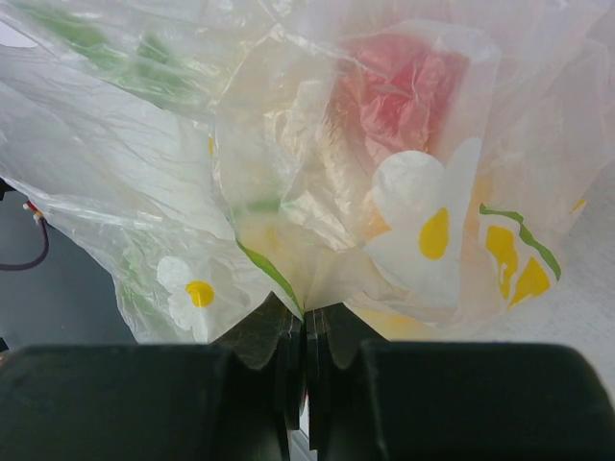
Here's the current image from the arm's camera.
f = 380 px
Question: Of the two, the point at column 551, row 303 and the point at column 407, row 261, which one is farther back?
Answer: The point at column 551, row 303

Question: Of the two, the point at column 75, row 307 and the point at column 323, row 127, which one is farther back?
Answer: The point at column 75, row 307

Question: Tell me the distance between the point at column 401, row 161 and the point at column 407, row 261. Give it in centimeters.
Answer: Roughly 4.0 cm

Question: In this picture, how far from the camera is the point at column 352, row 227 (centimeters)?
Answer: Roughly 15.3 cm

Question: How far does the camera sit from the point at column 361, row 212 (centimeters)?
Answer: Roughly 15.3 cm

